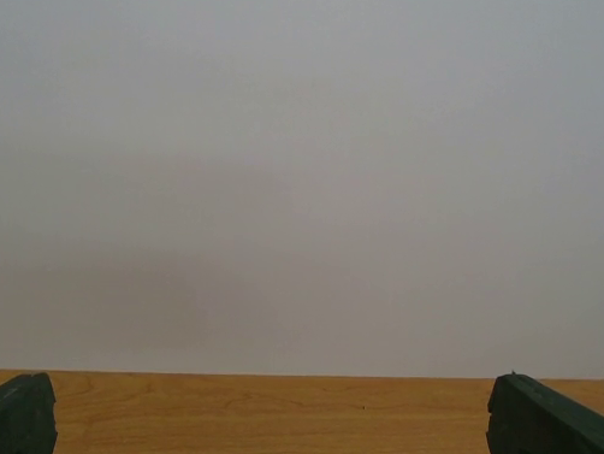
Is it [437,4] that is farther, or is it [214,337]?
[214,337]

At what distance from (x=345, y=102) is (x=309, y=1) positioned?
0.085 m

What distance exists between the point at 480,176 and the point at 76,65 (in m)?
0.371

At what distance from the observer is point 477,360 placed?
595mm

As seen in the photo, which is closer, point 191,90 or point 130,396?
point 191,90

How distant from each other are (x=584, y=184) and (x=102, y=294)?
1.623 feet

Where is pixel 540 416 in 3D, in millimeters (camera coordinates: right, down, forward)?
(40, 31, 80)

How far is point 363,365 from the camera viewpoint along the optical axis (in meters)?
0.560

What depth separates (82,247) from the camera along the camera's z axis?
0.416m

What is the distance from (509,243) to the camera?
51.5 cm

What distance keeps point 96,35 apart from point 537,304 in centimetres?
53.7

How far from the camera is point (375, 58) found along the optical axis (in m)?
0.391

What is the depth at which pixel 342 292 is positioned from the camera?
1.643ft

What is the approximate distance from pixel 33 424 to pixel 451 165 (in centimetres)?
42.8

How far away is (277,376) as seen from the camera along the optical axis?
0.532 metres

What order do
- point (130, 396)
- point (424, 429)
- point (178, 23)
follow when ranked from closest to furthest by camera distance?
point (178, 23), point (130, 396), point (424, 429)

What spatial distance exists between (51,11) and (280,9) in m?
0.167

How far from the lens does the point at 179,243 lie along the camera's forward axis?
0.435 meters

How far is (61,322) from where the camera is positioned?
44.9 centimetres

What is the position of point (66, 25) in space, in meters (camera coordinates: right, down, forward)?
(-0.172, -0.147, 0.332)

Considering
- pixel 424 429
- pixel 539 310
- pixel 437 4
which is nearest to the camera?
pixel 437 4

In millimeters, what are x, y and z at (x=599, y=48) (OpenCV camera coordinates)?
(259, -155, 428)
